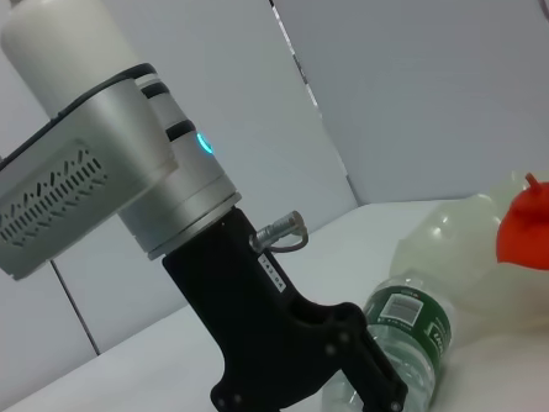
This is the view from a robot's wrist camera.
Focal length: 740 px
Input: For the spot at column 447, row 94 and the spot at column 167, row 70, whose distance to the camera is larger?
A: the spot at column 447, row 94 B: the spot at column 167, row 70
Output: B
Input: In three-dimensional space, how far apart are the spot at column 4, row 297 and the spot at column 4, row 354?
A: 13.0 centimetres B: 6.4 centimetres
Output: B
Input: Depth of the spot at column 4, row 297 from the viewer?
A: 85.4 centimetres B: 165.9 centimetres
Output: A
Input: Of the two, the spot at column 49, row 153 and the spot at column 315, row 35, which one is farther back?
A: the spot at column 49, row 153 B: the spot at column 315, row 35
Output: B
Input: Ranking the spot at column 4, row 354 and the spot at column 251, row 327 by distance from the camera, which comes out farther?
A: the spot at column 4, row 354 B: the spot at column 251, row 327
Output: A
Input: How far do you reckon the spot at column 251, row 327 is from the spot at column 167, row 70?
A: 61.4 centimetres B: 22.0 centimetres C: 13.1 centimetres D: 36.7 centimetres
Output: A
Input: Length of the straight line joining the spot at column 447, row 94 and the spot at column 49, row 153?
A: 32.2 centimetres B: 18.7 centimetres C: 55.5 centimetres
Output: C
